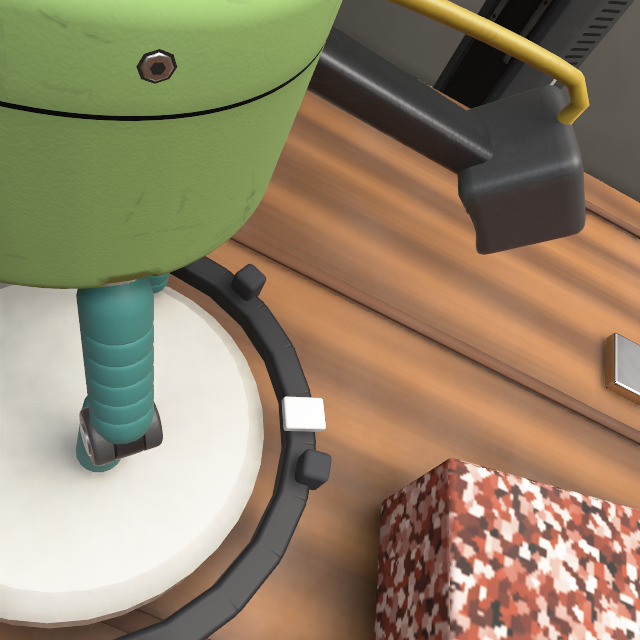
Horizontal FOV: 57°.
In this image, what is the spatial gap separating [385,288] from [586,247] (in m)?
0.178

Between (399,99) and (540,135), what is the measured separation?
30mm

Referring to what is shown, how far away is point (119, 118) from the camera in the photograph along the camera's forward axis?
0.220ft

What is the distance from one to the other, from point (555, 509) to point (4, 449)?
19.1cm

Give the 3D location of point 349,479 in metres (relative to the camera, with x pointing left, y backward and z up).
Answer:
(-0.013, -0.264, -0.072)

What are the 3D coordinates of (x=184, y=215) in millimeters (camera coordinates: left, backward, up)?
(21, -89, 16)

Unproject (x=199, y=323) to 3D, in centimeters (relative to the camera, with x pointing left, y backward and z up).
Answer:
(4.5, -21.8, -0.1)

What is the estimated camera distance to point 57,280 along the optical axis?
91mm

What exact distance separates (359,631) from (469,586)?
65 millimetres

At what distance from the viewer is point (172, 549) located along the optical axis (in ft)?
0.578

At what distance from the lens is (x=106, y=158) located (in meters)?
0.072

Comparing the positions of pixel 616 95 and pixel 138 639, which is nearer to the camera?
pixel 138 639

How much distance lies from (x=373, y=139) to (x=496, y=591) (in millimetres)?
291

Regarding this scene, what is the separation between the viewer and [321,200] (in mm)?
347

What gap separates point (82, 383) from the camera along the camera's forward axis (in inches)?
7.54

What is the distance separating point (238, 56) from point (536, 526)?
200 mm

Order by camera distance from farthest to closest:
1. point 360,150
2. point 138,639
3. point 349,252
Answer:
1. point 360,150
2. point 349,252
3. point 138,639

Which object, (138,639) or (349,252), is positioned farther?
(349,252)

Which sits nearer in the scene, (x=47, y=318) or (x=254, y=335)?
(x=47, y=318)

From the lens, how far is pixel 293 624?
226mm

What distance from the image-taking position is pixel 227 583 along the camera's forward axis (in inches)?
6.92

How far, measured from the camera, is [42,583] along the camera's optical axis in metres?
0.161

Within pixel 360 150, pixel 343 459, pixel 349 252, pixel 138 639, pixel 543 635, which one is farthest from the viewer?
pixel 360 150
